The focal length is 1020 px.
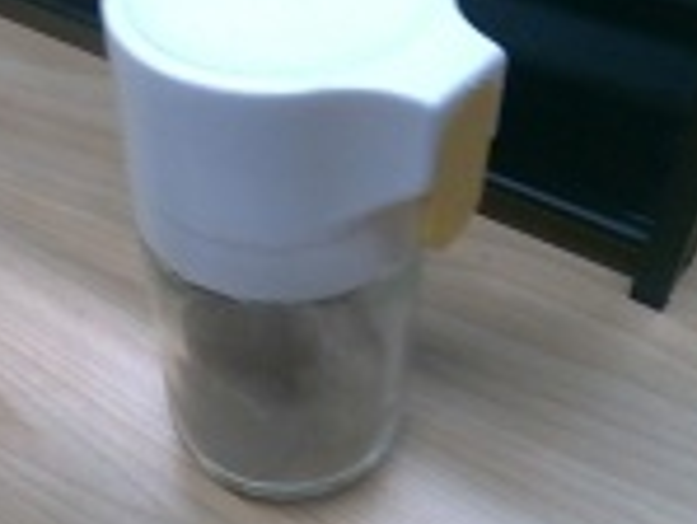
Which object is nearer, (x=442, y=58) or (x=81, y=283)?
(x=442, y=58)

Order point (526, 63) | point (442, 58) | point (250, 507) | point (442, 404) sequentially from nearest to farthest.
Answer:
point (442, 58) < point (250, 507) < point (442, 404) < point (526, 63)

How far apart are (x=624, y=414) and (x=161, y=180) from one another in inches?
5.94

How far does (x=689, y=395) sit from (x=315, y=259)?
0.457ft

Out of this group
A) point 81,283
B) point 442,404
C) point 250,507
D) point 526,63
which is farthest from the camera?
point 526,63

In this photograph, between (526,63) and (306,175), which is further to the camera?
(526,63)

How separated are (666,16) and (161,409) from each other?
0.228 metres

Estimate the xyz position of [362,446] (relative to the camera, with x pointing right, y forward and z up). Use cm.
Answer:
(0.3, 23.8, -4.3)

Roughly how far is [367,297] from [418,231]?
2.4 cm

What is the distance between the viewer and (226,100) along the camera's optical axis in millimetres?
154

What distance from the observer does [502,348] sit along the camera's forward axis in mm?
284

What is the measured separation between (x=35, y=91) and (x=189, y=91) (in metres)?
0.221

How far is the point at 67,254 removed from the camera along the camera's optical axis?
302mm

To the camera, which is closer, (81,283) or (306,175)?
(306,175)

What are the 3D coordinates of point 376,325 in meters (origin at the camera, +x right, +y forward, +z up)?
(0.005, 0.205, -0.013)

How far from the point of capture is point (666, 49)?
35.5cm

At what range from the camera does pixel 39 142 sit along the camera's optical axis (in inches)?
13.26

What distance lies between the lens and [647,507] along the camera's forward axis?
25.3cm

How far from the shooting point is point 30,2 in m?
0.366

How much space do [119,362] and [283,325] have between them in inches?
3.82

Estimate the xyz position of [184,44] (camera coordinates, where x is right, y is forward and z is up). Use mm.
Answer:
(-26, 159, 34)

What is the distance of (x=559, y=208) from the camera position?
11.66 inches

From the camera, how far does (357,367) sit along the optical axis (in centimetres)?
21.2
